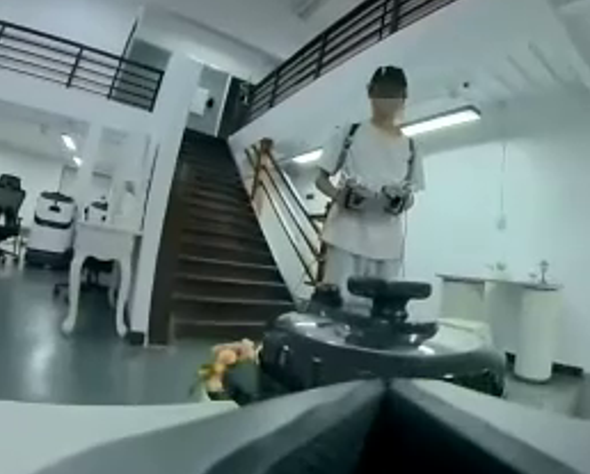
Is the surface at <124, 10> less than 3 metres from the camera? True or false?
false
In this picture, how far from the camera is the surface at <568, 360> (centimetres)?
approx. 213 centimetres
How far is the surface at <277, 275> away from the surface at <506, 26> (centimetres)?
approx. 313 centimetres
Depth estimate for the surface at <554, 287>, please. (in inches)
approx. 83 inches
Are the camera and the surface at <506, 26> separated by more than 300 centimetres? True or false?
false
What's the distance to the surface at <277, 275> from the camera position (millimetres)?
approx. 3738 millimetres
